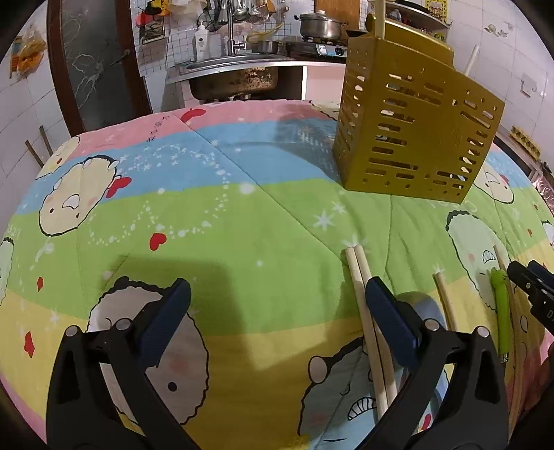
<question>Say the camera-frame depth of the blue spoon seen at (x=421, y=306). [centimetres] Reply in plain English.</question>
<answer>About 9.7 cm from the camera.</answer>
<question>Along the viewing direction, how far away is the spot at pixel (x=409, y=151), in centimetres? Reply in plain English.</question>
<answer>I'd say 14.5 cm.</answer>
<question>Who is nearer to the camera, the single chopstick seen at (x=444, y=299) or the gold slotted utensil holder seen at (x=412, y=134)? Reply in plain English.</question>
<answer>The single chopstick, it seems.</answer>
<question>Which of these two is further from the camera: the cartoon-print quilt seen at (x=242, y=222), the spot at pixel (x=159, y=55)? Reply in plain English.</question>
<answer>It's the spot at pixel (x=159, y=55).</answer>
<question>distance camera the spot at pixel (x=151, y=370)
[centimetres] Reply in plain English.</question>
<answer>Roughly 8.2 cm.</answer>
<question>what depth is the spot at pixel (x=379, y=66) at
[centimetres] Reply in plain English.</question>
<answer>About 10.1 cm.</answer>
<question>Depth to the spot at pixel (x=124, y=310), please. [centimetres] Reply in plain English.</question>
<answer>10.3 cm, roughly.</answer>
